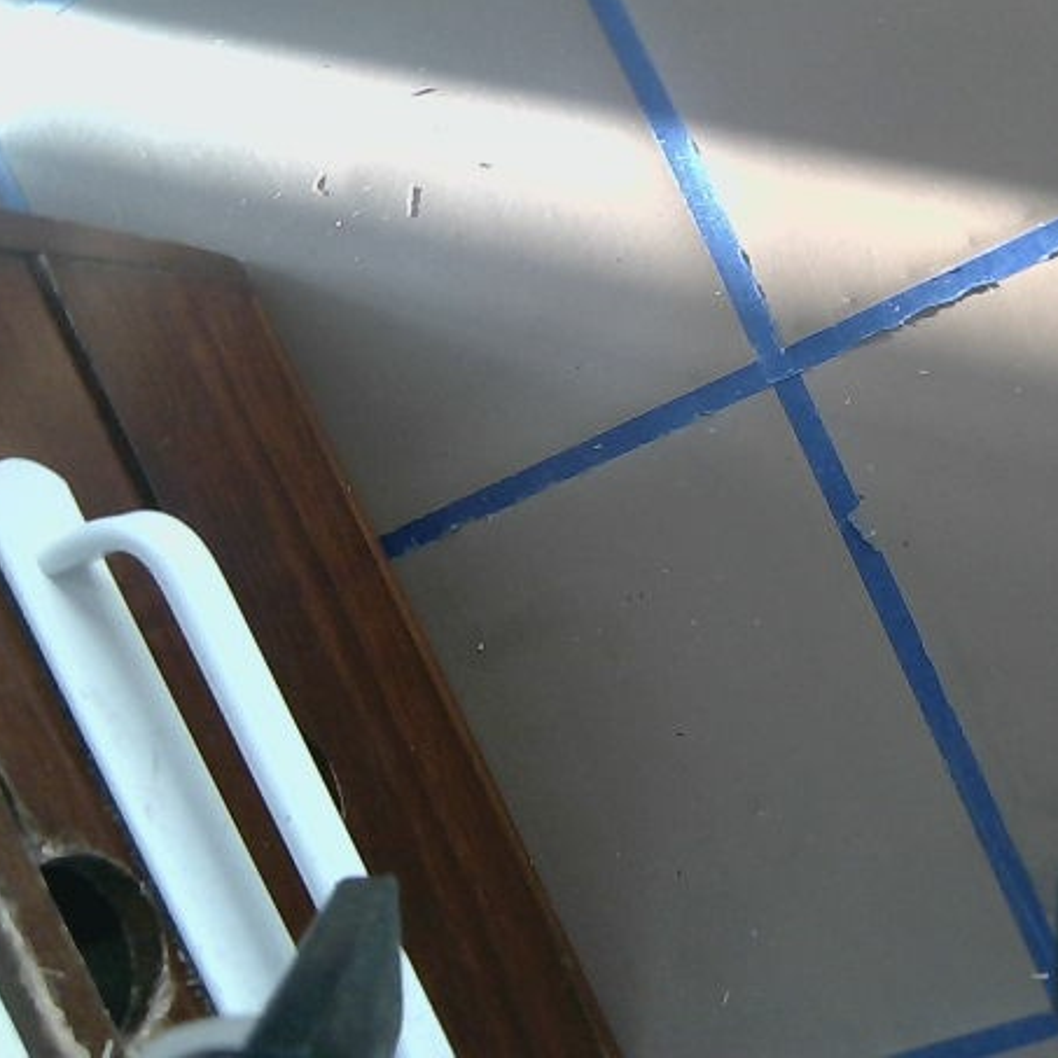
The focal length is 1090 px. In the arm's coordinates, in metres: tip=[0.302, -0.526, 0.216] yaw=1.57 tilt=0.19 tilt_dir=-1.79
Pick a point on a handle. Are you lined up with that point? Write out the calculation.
Handle: at (52, 554)
Spot straight below the gripper: (794, 627)
Offset right in the picture ≈ -0.151 m
Offset up in the picture ≈ 0.045 m
Picture right, in the arm's axes = (cos(yaw), sin(yaw)) = (cos(1.57), sin(1.57)) = (0.001, 1.000)
Picture up, in the arm's axes = (-sin(yaw), cos(yaw)) = (-1.000, 0.001)
Move = offset right × picture right + offset up × picture up = -0.151 × (0.001, 1.000) + 0.045 × (-1.000, 0.001) = (-0.045, -0.151) m
New position = tip + move = (0.302, -0.526) + (-0.045, -0.151) = (0.257, -0.677) m
Distance to move = √((-0.045)² + (-0.151)²) = 0.158 m
Lined up (within 0.02 m)? 0.158 ≥ 0.02, so no
